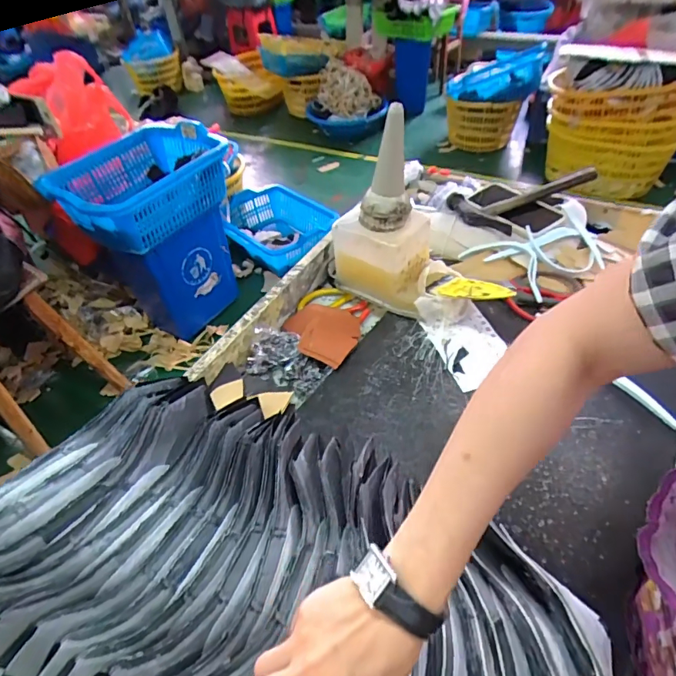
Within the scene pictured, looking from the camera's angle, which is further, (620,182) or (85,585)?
(620,182)

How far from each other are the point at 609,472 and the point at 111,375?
144.9 centimetres

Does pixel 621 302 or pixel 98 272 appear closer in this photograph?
pixel 621 302

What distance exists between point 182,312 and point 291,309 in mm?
1138

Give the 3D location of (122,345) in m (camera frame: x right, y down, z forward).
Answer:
(-0.839, 0.029, 1.752)

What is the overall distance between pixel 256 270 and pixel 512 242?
1547 mm

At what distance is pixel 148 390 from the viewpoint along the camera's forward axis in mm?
502

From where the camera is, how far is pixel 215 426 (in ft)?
1.561

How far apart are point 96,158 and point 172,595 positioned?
5.008 feet

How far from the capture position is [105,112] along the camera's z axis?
4.983ft

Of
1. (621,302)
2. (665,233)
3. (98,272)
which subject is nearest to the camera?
(665,233)

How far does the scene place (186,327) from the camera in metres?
1.790

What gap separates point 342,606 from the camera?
0.294 metres

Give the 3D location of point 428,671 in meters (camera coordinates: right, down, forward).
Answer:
(0.066, 0.243, 0.327)

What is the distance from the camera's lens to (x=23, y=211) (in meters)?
1.497

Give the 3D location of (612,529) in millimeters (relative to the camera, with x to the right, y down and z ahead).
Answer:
(277, 193, 453)

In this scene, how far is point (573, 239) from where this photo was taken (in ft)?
2.392

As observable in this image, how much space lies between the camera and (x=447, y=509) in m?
0.299

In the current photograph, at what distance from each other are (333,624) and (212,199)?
149.6 centimetres

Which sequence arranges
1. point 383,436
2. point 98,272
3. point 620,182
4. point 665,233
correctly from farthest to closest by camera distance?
point 620,182 → point 98,272 → point 383,436 → point 665,233

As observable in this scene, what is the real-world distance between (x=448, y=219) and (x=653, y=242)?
1.942 ft

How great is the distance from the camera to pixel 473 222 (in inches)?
30.81

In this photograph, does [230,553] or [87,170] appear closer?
[230,553]
